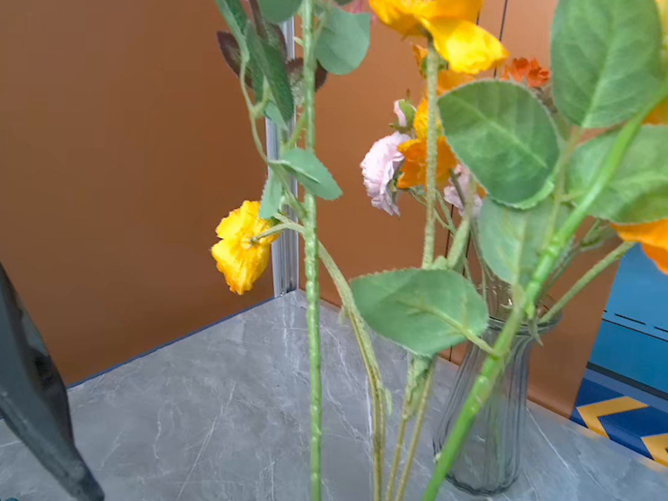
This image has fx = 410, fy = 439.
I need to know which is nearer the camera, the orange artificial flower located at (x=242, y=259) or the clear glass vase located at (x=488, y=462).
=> That's the orange artificial flower.
